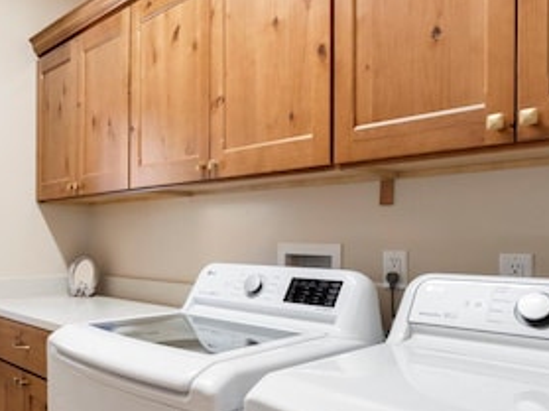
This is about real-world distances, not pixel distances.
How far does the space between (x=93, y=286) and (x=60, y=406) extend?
4.39ft

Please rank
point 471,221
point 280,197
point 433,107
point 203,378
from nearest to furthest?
point 203,378
point 433,107
point 471,221
point 280,197

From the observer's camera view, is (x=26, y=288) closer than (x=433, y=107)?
No

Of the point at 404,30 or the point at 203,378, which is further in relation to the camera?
the point at 404,30

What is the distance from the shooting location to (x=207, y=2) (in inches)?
70.0

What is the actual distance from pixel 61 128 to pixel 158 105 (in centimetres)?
74

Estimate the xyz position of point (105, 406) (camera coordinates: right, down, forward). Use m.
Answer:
(-0.38, 0.46, 1.10)

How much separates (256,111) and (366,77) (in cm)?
35

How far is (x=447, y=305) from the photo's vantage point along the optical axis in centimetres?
129

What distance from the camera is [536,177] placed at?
1471mm

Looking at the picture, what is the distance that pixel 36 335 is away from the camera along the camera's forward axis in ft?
5.91

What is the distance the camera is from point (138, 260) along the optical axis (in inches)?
97.7

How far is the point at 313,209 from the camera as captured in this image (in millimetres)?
1869

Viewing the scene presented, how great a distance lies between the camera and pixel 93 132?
7.24 ft

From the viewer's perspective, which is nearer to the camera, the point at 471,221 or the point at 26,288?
the point at 471,221

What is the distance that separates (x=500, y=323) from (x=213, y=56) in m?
1.13

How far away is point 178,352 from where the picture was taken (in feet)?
3.63

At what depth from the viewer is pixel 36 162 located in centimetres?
254

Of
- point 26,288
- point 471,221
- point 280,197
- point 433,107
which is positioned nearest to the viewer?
point 433,107

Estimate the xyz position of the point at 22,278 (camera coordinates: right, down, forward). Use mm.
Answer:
(-1264, 364, 2415)

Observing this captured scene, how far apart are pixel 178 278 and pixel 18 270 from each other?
0.85 m

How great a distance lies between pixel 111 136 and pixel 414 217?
1.21 meters

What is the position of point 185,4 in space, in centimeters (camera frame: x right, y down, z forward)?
(-32, -69, 185)
